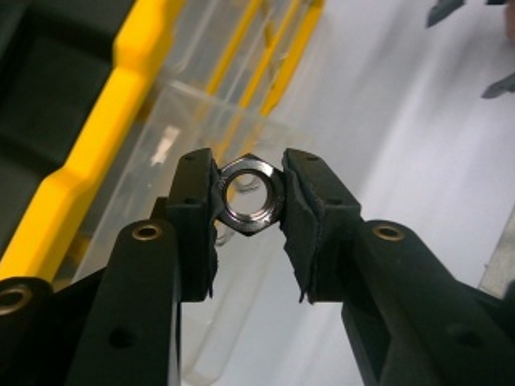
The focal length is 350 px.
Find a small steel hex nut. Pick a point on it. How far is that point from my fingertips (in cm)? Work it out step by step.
Where the fingertips would meet: at (240, 178), depth ≈ 10.8 cm
Small steel hex nut: at (247, 222), depth ≈ 9.7 cm
Ahead = object depth - fingertip depth = 9.7 - 10.8 = -1.1 cm
Right of the fingertips ≈ 0.1 cm
Down from the fingertips ≈ 1.3 cm
Straight-line distance = √(ahead² + right² + down²) = √((-1.1)² + 0.1² + 1.3²) = 1.7 cm
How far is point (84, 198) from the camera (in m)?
0.153
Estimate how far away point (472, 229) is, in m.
0.402
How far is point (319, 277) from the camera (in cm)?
8.5
